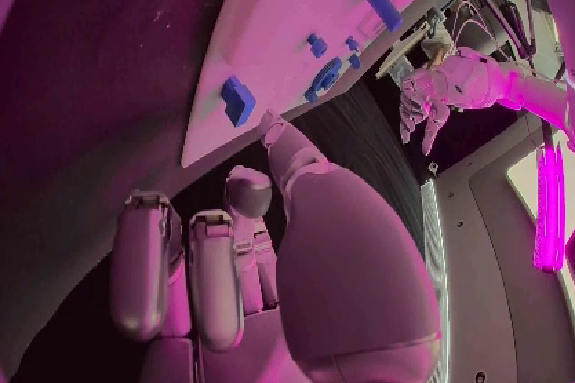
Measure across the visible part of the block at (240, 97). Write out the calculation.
Real size ≈ 2.2 cm
Endpoints: (225, 108), (250, 91)
Size in pixels = √((250 - 225)² + (108 - 91)²) = 30 px
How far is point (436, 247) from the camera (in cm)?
174.9
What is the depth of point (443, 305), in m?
1.247
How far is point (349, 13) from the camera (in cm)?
14.2
